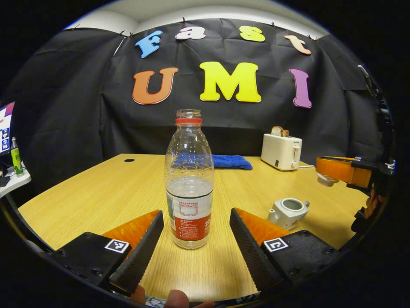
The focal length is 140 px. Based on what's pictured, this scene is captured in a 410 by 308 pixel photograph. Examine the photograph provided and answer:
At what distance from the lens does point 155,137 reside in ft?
2.306

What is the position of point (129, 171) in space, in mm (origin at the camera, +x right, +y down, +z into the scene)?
(-277, 73, 447)

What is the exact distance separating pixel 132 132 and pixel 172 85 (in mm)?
376

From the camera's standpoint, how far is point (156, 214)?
12.6cm

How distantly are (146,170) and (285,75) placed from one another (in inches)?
35.97

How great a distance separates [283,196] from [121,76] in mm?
1103

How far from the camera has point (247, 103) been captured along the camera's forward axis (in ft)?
2.090

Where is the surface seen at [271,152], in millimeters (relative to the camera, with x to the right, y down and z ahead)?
(292, -11, 546)

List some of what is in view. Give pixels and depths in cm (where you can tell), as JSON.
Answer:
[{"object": "folded blue towel", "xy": [231, 161], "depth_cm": 53.9}, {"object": "clear water bottle", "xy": [189, 179]}, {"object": "green bottle", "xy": [15, 155]}, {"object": "white teapot lid", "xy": [327, 179]}, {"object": "monitor", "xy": [2, 128]}, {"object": "small white teapot", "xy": [288, 212], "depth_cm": 16.6}]

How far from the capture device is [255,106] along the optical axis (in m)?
0.635

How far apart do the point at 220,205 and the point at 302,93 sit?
0.794 meters

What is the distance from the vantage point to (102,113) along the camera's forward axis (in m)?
0.656

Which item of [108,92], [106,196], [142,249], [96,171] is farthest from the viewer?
[108,92]

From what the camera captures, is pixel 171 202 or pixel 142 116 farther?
pixel 142 116

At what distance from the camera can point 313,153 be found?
65.2 cm

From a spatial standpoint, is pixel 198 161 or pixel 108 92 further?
pixel 108 92

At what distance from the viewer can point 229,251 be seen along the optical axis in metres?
0.150

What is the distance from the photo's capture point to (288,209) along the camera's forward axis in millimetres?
170
